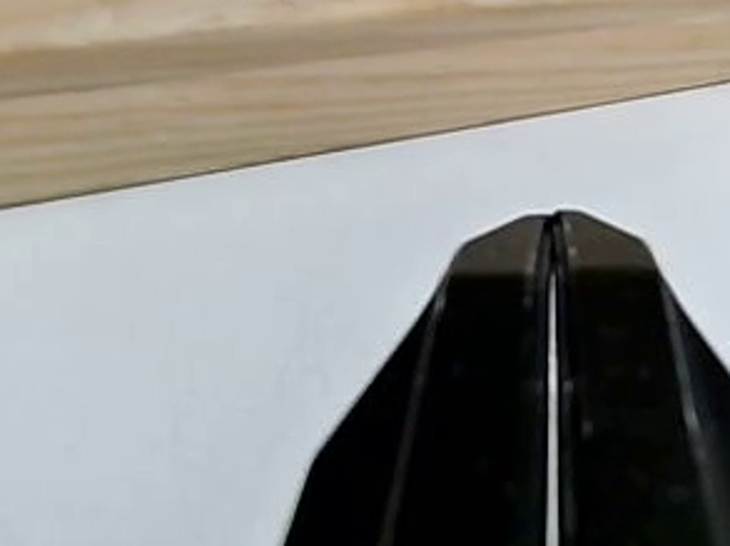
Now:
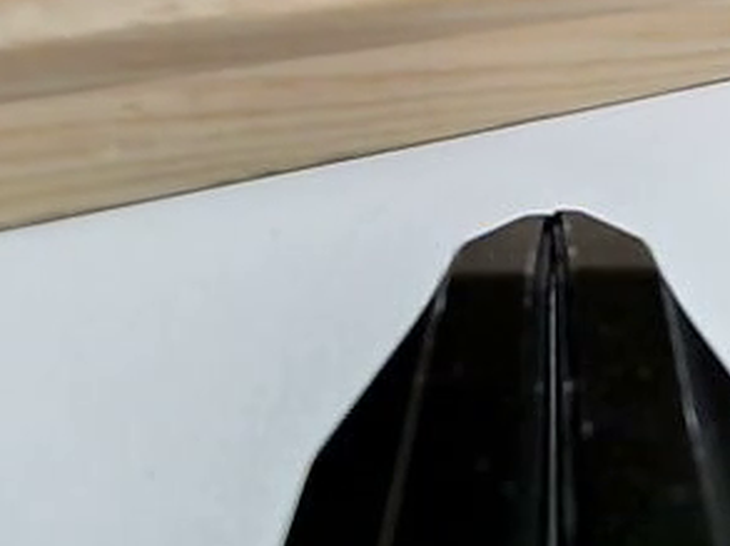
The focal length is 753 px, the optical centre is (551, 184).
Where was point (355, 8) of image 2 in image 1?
[366, 21]
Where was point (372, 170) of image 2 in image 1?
[375, 158]
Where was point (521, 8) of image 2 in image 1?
[506, 24]
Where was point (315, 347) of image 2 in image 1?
[325, 301]
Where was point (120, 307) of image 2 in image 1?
[166, 263]
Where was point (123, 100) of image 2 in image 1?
[174, 92]
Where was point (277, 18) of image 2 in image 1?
[302, 28]
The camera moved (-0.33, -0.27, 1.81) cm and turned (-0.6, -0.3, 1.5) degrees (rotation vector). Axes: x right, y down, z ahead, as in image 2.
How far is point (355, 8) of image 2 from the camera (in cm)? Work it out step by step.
In image 1: (366, 21)
Lens distortion: small
With the camera's turn undone = (366, 21) rotated by (0.6, 0.3, -1.5) degrees = (365, 18)
Shift in x = 365 − 355 = 10 px
Pixels from centre = 365 − 551 = -186 px
Depth = (focal length × move right − pixels from centre × move ahead) / shift = (753 × (-0.33) − (-186) × 1.81) / 10 = (-248.49 − (-336.66)) / 10 = 88.17 / 10 = 8.8 cm
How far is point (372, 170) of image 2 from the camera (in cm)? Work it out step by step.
In image 1: (375, 158)
Lens distortion: small
With the camera's turn undone = (375, 158) rotated by (0.6, 0.3, -1.5) degrees = (378, 155)
Shift in y = 155 − 170 = -15 px
Pixels from centre = 155 − 184 = -29 px
Depth = (focal length × move down − pixels from centre × move ahead) / shift = (753 × (-0.27) − (-29) × 1.81) / (-15) = (-203.31 − (-52.49)) / (-15) = -150.82 / (-15) = 10.1 cm
